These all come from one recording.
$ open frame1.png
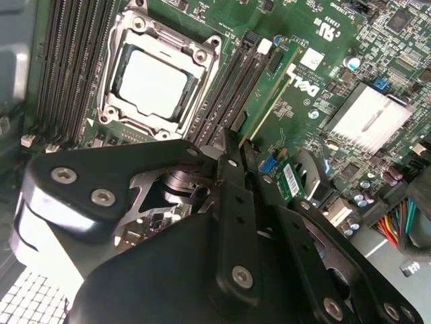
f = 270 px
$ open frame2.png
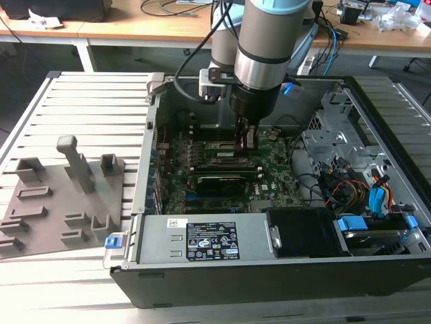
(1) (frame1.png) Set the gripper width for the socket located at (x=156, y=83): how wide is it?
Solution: 0.077 metres
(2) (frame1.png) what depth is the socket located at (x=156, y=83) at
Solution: 0.197 metres
